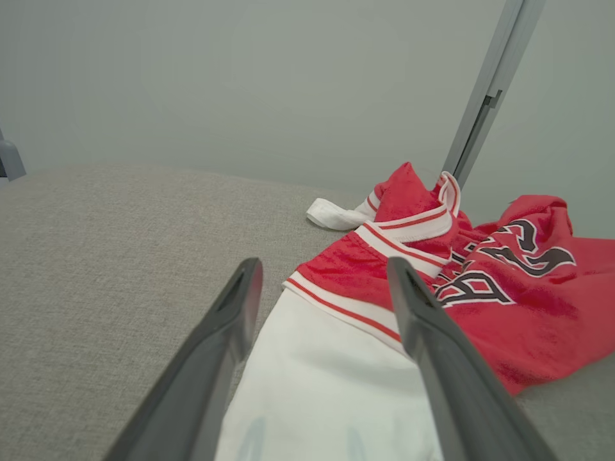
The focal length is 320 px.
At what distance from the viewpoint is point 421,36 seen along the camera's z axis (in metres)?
0.547

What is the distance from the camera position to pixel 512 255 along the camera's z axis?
256 mm

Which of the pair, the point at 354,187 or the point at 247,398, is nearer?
the point at 247,398

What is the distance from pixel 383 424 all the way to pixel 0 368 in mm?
204

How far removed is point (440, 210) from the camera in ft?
0.857

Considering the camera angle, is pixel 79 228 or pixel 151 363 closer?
pixel 151 363

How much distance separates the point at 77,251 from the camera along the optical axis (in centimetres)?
25.3

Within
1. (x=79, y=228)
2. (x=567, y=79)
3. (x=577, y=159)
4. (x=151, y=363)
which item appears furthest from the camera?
(x=577, y=159)

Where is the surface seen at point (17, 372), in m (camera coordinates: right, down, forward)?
(-0.152, 0.075, 0.171)

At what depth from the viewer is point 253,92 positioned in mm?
622

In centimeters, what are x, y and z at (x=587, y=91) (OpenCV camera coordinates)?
(55.8, -28.0, 57.1)

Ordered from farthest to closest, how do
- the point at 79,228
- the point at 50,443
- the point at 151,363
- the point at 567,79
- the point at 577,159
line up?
the point at 577,159 > the point at 567,79 > the point at 79,228 > the point at 151,363 > the point at 50,443

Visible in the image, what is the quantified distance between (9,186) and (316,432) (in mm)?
409

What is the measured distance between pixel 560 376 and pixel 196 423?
0.704ft

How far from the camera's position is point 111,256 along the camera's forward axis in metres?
0.252

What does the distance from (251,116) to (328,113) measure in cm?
15.7

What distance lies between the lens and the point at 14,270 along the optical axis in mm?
231

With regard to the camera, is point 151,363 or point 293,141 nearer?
point 151,363

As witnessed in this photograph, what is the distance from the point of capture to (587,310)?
0.192m

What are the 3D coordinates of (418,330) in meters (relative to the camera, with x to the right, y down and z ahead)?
(0.027, 0.025, 0.077)

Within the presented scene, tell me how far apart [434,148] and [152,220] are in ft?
1.867

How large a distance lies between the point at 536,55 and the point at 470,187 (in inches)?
11.34

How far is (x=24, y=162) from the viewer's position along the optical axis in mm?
737
